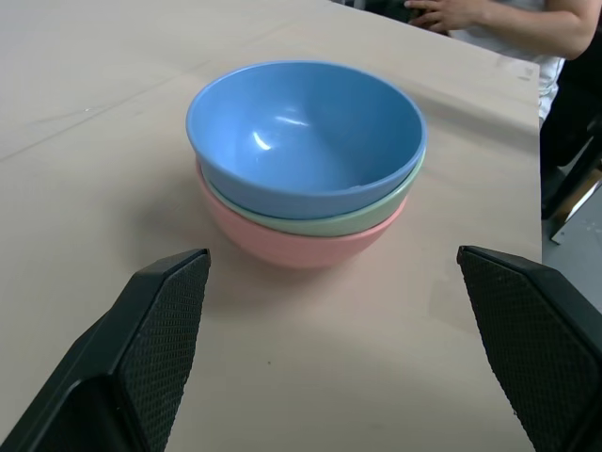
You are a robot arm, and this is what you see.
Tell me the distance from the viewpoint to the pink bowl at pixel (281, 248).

In this image, the depth of the pink bowl at pixel (281, 248) is roughly 194 mm.

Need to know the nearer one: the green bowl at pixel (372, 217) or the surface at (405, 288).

Of the surface at (405, 288) and the green bowl at pixel (372, 217), the one nearer the lens is the green bowl at pixel (372, 217).

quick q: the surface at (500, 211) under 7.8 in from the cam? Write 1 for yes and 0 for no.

0

